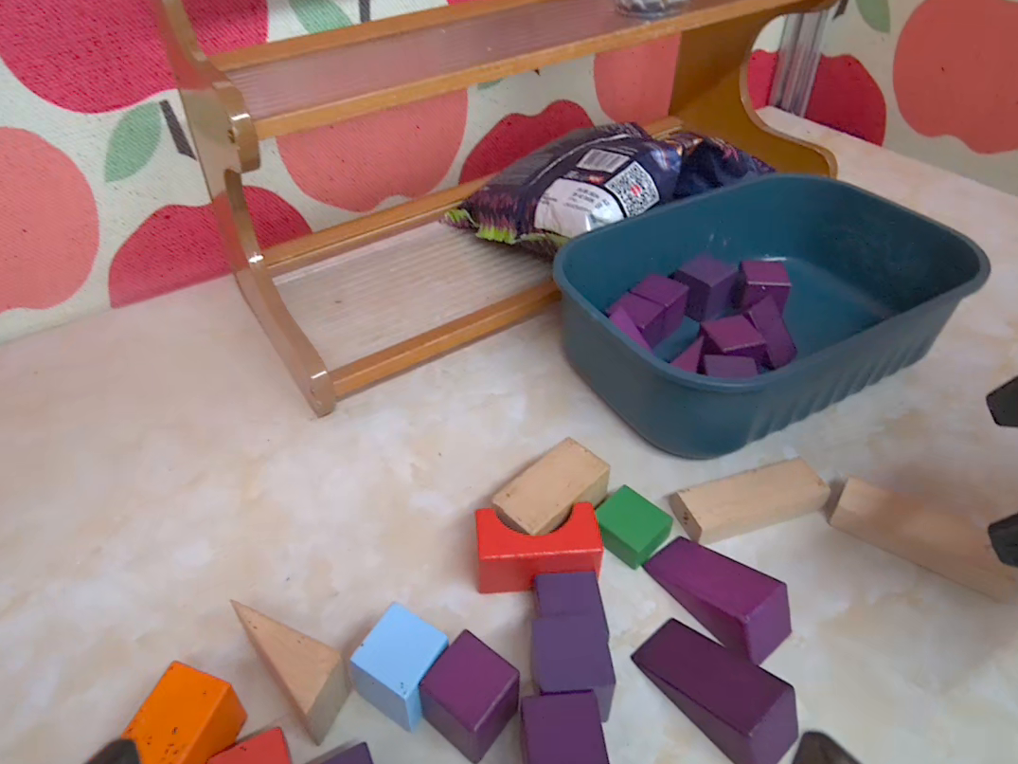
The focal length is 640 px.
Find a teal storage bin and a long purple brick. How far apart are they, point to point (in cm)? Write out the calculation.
Teal storage bin: at (883, 267), depth ≈ 43.0 cm
Long purple brick: at (738, 702), depth ≈ 24.9 cm
Gap across the image ≈ 26.4 cm
Depth gap = 43.0 - 24.9 = 18.1 cm
Distance = √(gap across the image² + depth gap²) = √(26.4² + 18.1²) = 32.0 cm
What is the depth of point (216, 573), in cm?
32.7
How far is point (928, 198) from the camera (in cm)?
56.8
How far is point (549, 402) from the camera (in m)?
0.404
